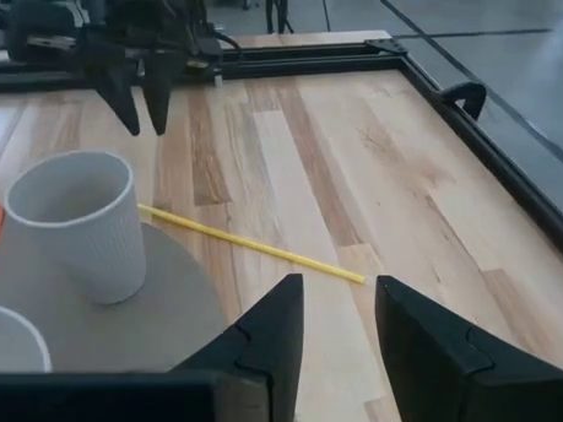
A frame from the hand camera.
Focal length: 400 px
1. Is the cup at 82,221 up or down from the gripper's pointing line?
down
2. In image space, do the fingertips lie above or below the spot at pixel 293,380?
above
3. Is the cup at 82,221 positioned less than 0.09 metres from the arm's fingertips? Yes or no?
no
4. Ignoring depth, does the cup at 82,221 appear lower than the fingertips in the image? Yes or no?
no
